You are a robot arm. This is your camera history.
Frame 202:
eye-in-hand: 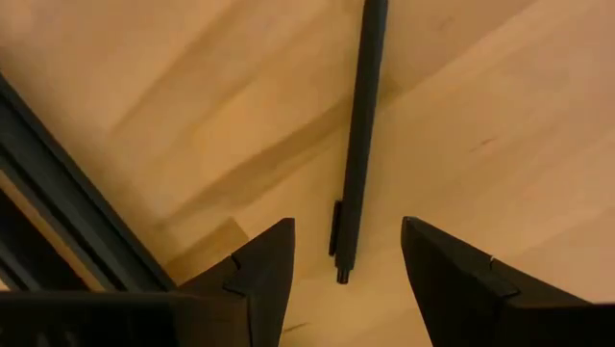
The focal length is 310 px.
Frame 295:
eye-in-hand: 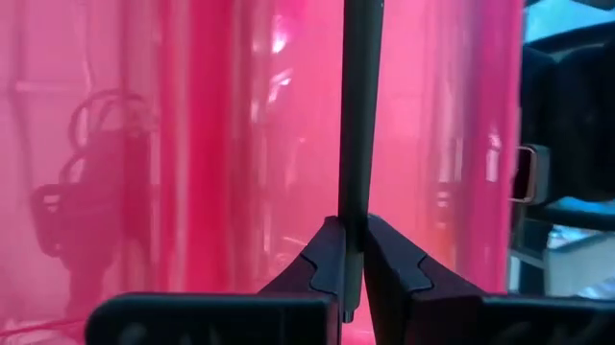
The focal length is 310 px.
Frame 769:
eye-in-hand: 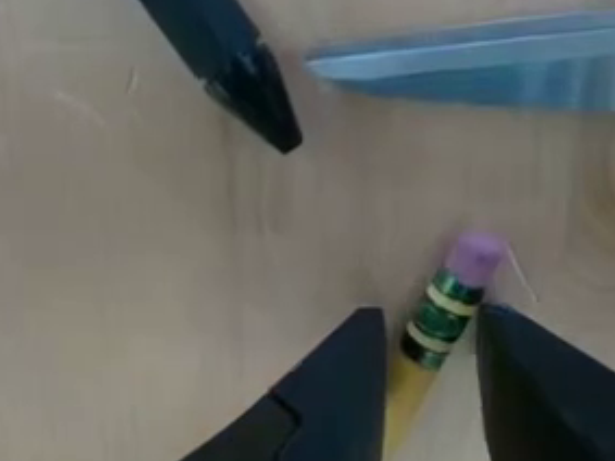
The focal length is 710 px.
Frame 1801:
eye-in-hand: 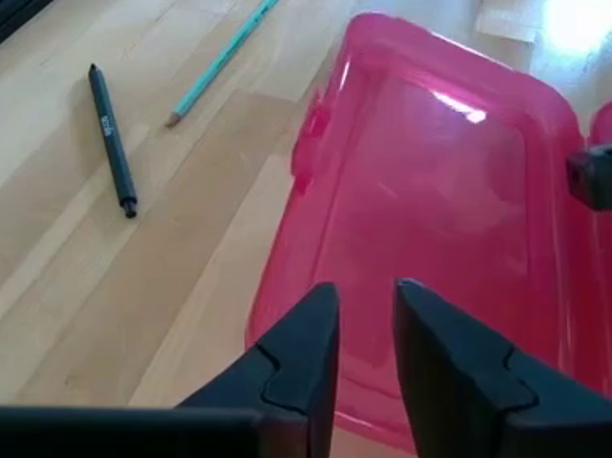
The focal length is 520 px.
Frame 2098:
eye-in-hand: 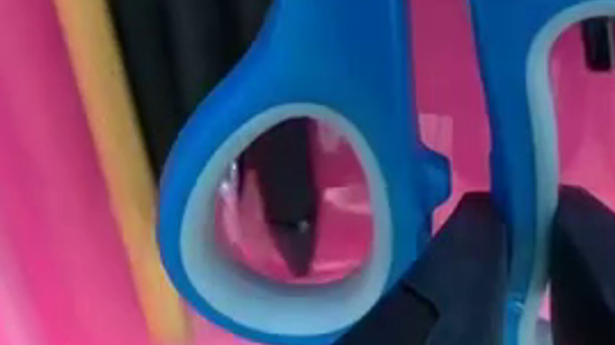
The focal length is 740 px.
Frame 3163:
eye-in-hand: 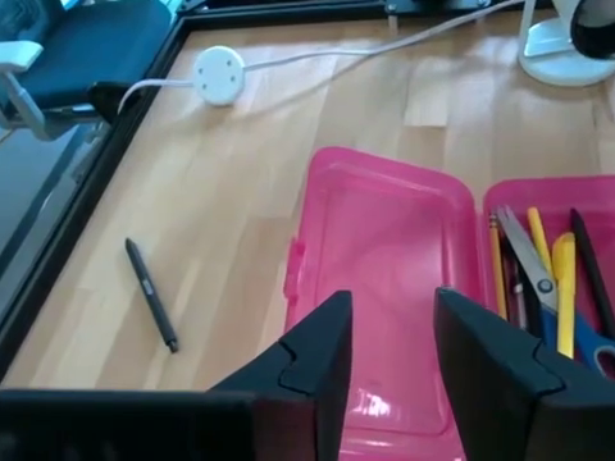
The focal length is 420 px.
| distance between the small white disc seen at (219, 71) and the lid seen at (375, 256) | 0.33 metres |
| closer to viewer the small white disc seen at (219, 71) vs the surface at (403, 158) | the surface at (403, 158) |
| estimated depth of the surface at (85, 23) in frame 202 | 0.15 metres |
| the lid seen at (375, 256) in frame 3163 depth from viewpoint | 0.33 metres |
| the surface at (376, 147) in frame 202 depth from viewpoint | 0.14 metres |
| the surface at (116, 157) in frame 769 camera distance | 0.09 metres |
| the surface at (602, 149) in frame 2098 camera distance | 0.13 metres |
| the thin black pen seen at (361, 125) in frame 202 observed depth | 0.14 metres |
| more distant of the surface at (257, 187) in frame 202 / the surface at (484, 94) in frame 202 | the surface at (257, 187) in frame 202 |
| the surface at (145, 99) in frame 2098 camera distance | 0.12 metres |
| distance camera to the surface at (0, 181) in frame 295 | 0.13 metres |
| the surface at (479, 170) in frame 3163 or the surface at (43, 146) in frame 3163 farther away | the surface at (43, 146) in frame 3163 |
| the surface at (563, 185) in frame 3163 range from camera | 0.33 metres |
